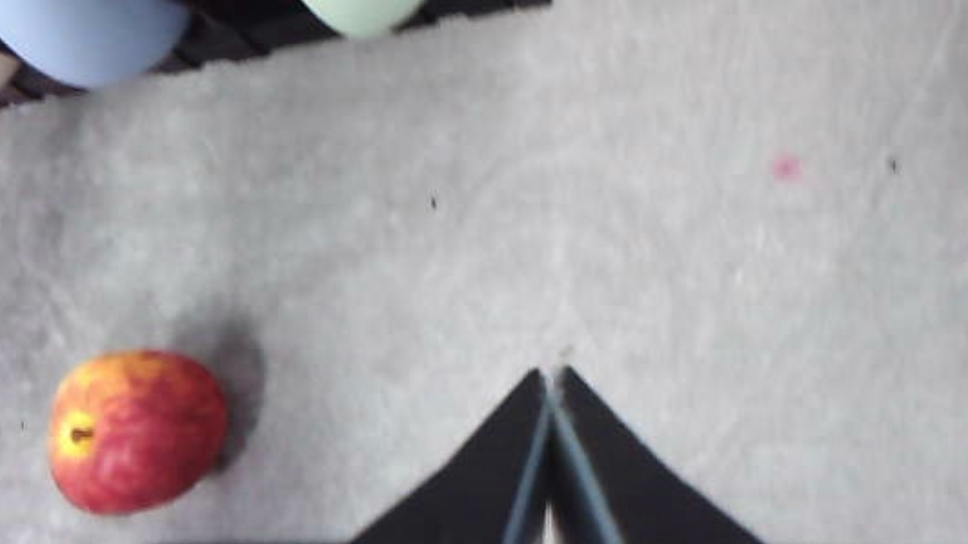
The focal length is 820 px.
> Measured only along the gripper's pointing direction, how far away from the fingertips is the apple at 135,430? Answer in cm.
19 cm.
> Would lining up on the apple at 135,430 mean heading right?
No.
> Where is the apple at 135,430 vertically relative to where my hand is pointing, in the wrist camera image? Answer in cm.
Down: 14 cm.
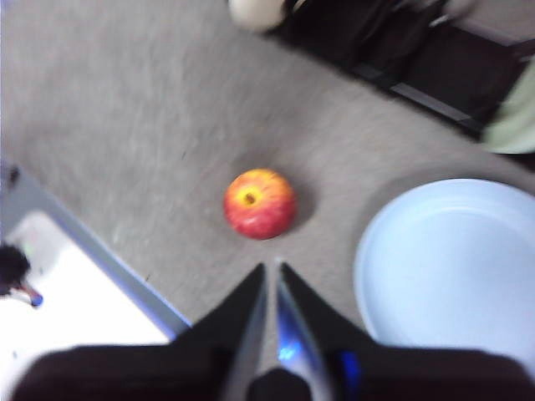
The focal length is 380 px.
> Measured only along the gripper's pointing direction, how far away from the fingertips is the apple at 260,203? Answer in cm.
23 cm.
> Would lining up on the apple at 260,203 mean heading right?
No.
